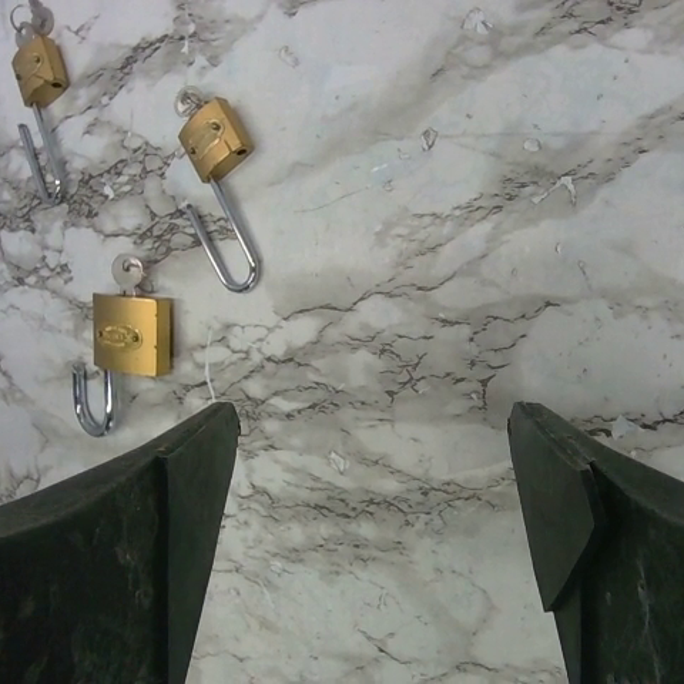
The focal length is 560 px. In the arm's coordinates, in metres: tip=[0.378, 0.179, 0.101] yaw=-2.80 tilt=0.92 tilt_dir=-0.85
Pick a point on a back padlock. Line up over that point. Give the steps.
Back padlock: at (40, 69)
Going straight down, the gripper lands at: (469, 381)
Offset right in the picture ≈ -0.233 m
Offset up in the picture ≈ 0.159 m
Picture right, in the arm's axes = (cos(yaw), sin(yaw)) = (cos(-2.80), sin(-2.80)) = (-0.942, -0.335)
Picture up, in the arm's axes = (-sin(yaw), cos(yaw)) = (0.335, -0.942)
Move = offset right × picture right + offset up × picture up = -0.233 × (-0.942, -0.335) + 0.159 × (0.335, -0.942) = (0.273, -0.072) m
Target = tip + move = (0.378, 0.179) + (0.273, -0.072) = (0.651, 0.107) m
Length of the move = √(0.273² + (-0.072)²) = 0.282 m
Lined up before moving (within 0.02 m)? 0.282 ≥ 0.02, so no
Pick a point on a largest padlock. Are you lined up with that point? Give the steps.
Largest padlock: at (131, 334)
Going straight down, the gripper lands at: (469, 381)
Offset right in the picture ≈ -0.172 m
Offset up in the picture ≈ 0.018 m
Picture right, in the arm's axes = (cos(yaw), sin(yaw)) = (cos(-2.80), sin(-2.80)) = (-0.942, -0.335)
Picture up, in the arm's axes = (-sin(yaw), cos(yaw)) = (0.335, -0.942)
Move = offset right × picture right + offset up × picture up = -0.172 × (-0.942, -0.335) + 0.018 × (0.335, -0.942) = (0.168, 0.041) m
Target = tip + move = (0.378, 0.179) + (0.168, 0.041) = (0.546, 0.220) m
Length of the move = √(0.168² + 0.041²) = 0.173 m
Lined up (within 0.02 m)? 0.173 ≥ 0.02, so no
